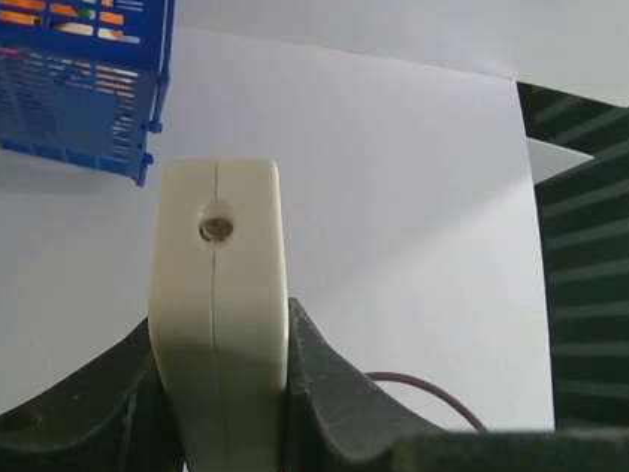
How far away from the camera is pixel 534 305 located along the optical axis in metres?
1.055

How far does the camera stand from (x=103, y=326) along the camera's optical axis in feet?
2.678

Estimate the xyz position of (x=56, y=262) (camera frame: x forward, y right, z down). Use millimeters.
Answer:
(810, -371, 38)

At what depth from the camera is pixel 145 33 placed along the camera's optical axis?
0.491 meters

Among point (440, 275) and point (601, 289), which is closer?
point (440, 275)

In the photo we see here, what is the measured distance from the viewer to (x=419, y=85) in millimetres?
1072

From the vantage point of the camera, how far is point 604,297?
8.464 feet

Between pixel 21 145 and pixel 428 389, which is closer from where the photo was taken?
pixel 21 145

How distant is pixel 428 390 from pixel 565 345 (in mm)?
2043

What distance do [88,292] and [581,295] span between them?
236.5 cm

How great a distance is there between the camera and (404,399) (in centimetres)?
93.7

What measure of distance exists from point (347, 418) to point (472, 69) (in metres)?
1.118

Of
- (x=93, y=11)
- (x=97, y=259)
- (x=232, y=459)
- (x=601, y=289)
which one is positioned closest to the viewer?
(x=232, y=459)

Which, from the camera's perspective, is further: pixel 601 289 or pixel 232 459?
pixel 601 289

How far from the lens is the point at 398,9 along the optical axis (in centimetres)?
91.1

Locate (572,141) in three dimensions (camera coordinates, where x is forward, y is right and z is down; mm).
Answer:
(2549, 1097, -406)

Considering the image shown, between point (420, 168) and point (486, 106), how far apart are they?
0.199m

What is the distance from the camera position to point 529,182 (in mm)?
1108

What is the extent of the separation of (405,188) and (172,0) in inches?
23.67

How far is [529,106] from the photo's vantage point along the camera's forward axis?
2.685 meters

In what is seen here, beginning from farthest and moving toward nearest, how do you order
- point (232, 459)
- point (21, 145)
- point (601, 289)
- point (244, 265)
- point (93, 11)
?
point (601, 289) → point (21, 145) → point (93, 11) → point (232, 459) → point (244, 265)

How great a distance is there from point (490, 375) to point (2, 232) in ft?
2.616

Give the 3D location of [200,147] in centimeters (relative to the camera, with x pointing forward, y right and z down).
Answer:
(91.4, -18.2, -14.2)
